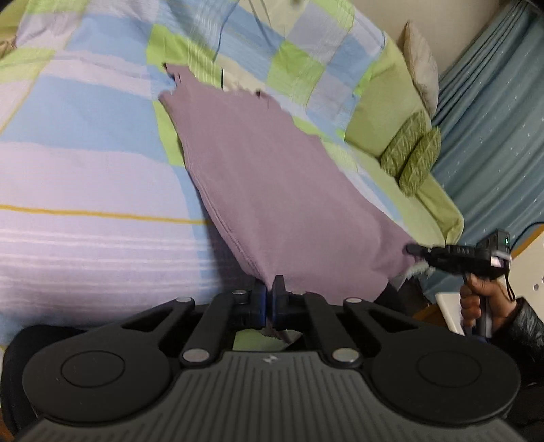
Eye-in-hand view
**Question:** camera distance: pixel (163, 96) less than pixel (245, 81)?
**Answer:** Yes

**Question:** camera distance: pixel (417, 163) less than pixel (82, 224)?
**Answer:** No

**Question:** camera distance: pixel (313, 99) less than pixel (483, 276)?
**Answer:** No

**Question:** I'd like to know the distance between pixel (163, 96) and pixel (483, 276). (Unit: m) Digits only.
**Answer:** 0.503

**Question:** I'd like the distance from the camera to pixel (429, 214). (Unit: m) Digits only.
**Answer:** 1.232

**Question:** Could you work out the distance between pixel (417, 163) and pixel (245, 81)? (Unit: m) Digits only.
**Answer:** 0.885

